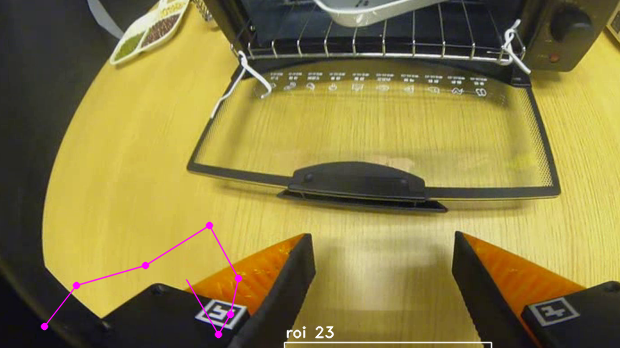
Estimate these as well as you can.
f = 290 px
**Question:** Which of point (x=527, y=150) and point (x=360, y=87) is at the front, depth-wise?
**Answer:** Point (x=527, y=150) is nearer.

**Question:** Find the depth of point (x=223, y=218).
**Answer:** Close to 23 centimetres.

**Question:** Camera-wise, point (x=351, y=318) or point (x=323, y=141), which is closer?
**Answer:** Point (x=351, y=318) is closer to the camera.

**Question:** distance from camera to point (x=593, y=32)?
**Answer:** Depth: 11 centimetres.

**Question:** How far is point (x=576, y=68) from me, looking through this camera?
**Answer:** Depth: 18 centimetres.

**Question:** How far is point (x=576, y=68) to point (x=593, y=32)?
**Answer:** About 9 centimetres apart.

